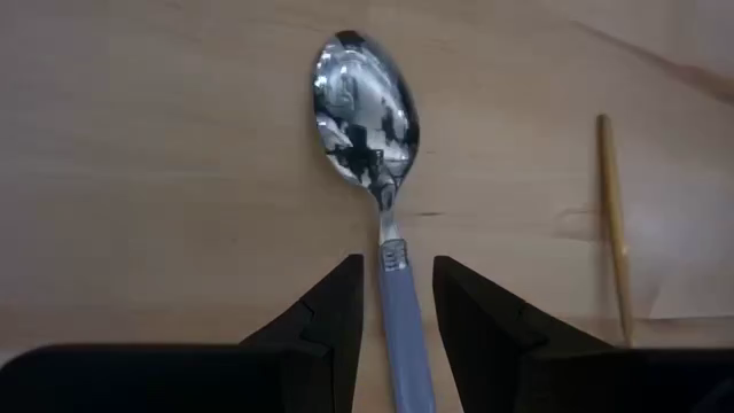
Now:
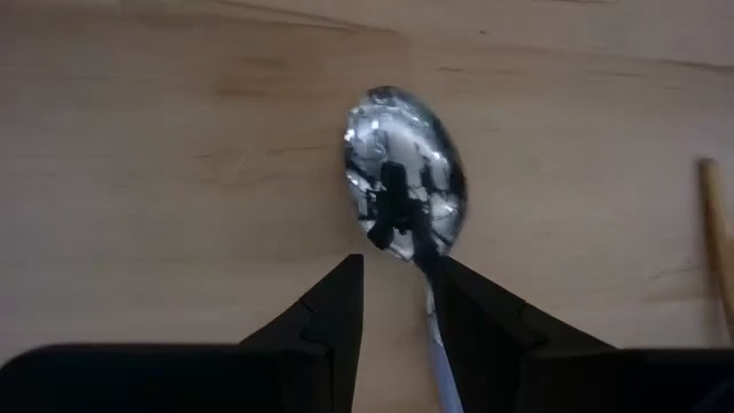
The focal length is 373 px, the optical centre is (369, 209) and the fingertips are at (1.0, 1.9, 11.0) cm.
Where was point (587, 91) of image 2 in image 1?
[517, 33]
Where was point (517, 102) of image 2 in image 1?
[459, 31]
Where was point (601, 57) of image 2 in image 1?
[529, 8]
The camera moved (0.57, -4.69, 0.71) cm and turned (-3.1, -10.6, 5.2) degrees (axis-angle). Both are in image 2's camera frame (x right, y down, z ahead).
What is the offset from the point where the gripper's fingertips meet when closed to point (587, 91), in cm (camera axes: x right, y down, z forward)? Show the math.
In image 1: (517, 33)
Lens distortion: small
With the camera's turn undone = (517, 33) rotated by (3.1, 10.6, -5.2) degrees = (590, -29)
Disparity in y = -29 - 91 = -120 px
Pixels from centre = -29 - 209 = -238 px
Depth = (focal length * move down - pixels from centre * move ahead) / disparity = (373 * (-4.69) - (-238) * 0.71) / (-120) = (-1749.37 - (-168.98)) / (-120) = -1580.39 / (-120) = 13.2 cm
Right of the camera = (x - centre x) * depth / focal length = (587 - 369) * 13.2 / 373 = 7.7 cm
Down from the camera = (y - centre y) * depth / focal length = (91 - 209) * 13.2 / 373 = -4.2 cm
From the fingertips = (right, down, depth) - fingertips = (7.7, -4.2, 13.2) - (1.0, 1.9, 11.0) = (6.7, -6.1, 2.2) cm
Would the fingertips close on that exact spot? no
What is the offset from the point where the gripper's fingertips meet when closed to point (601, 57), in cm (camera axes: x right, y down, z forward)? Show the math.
In image 1: (529, 8)
Lens distortion: small
With the camera's turn undone = (529, 8) rotated by (3.1, 10.6, -5.2) degrees = (603, -61)
Disparity in y = -61 - 57 = -118 px
Pixels from centre = -61 - 209 = -270 px
Depth = (focal length * move down - pixels from centre * move ahead) / disparity = (373 * (-4.69) - (-270) * 0.71) / (-118) = (-1749.37 - (-191.7)) / (-118) = -1557.67 / (-118) = 13.2 cm
Right of the camera = (x - centre x) * depth / focal length = (601 - 369) * 13.2 / 373 = 8.2 cm
Down from the camera = (y - centre y) * depth / focal length = (57 - 209) * 13.2 / 373 = -5.4 cm
From the fingertips = (right, down, depth) - fingertips = (8.2, -5.4, 13.2) - (1.0, 1.9, 11.0) = (7.2, -7.3, 2.2) cm
Would the fingertips close on that exact spot? no
